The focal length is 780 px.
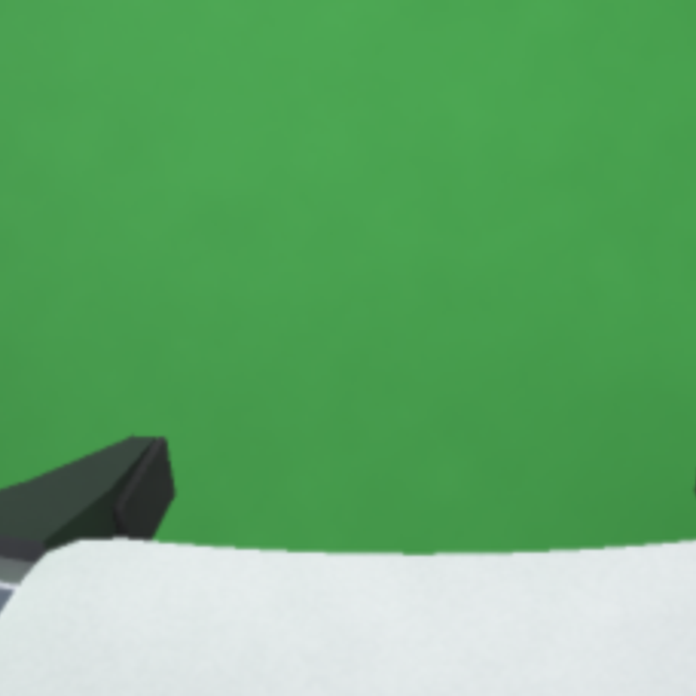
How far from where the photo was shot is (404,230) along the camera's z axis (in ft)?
0.687

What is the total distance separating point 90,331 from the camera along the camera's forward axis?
195 mm

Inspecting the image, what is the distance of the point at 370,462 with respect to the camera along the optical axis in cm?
20.0

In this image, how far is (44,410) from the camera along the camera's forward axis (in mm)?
191

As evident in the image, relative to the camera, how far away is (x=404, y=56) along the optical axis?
216 mm

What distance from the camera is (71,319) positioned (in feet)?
0.640
